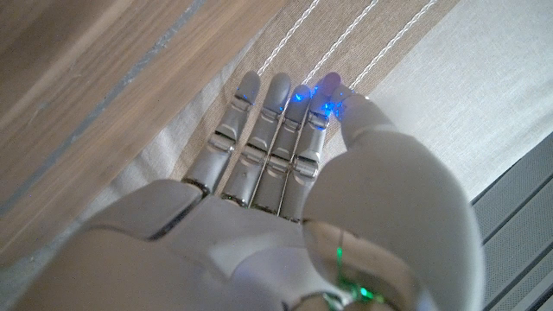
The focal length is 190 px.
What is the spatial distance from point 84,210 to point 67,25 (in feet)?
1.124

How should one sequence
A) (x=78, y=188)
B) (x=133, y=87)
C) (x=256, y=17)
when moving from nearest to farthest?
(x=133, y=87) < (x=78, y=188) < (x=256, y=17)

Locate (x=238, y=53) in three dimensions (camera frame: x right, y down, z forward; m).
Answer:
(-0.101, -0.250, 0.478)

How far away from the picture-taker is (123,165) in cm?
36.5

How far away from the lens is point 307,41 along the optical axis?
512mm

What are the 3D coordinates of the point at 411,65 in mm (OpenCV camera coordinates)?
(333, -227, 488)

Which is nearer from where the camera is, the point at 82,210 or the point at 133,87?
the point at 133,87

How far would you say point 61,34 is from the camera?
0.472ft

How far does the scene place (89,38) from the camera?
16.2 cm

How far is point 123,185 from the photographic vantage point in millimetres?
430

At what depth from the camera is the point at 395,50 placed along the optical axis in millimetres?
491

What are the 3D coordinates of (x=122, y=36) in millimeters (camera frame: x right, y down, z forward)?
(-151, -111, 185)

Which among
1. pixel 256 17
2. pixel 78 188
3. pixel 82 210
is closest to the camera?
pixel 78 188

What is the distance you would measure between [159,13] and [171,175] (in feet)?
1.342

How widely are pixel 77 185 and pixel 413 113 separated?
2.348 feet

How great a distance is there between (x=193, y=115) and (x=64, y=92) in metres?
0.334

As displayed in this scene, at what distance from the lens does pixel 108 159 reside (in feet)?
1.011

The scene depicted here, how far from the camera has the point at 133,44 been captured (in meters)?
0.202

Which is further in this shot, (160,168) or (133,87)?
(160,168)

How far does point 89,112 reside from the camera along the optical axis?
21.4 cm

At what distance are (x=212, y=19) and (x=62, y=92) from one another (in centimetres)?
20.4

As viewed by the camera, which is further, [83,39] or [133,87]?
[133,87]

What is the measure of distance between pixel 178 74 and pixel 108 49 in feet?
0.438
